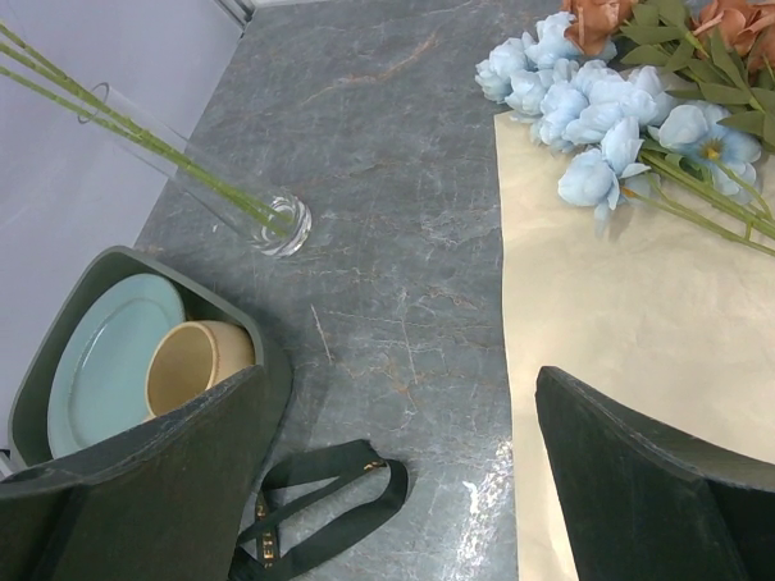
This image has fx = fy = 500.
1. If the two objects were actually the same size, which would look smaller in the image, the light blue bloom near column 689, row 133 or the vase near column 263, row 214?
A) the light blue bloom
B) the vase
B
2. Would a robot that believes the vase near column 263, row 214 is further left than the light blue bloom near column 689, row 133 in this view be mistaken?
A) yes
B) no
B
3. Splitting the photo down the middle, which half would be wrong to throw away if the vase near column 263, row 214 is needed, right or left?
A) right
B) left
B
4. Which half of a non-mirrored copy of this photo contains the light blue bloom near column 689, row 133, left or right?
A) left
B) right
B
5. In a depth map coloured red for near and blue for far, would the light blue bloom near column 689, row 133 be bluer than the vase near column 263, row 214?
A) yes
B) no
B
